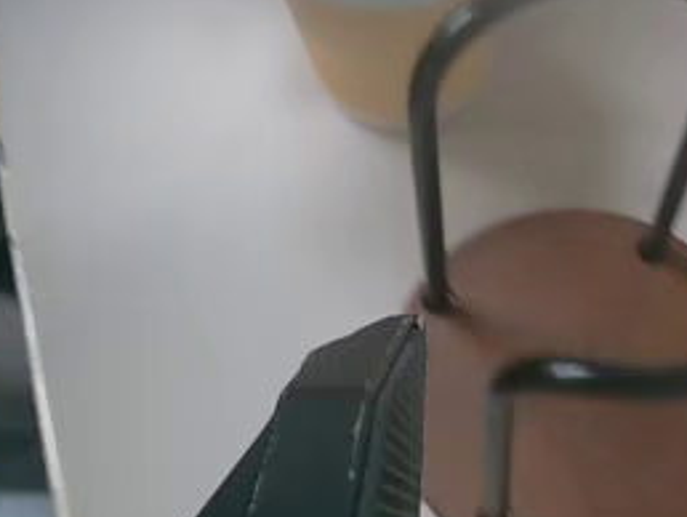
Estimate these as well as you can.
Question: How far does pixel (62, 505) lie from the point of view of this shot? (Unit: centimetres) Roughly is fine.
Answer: 29cm.

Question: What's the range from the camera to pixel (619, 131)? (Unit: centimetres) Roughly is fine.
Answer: 32cm.

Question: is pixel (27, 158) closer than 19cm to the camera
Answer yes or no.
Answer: No.

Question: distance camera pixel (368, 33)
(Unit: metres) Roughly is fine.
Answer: 0.28m.

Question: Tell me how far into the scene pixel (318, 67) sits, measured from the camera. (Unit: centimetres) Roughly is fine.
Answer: 32cm.

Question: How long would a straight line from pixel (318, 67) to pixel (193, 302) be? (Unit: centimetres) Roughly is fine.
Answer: 8cm.

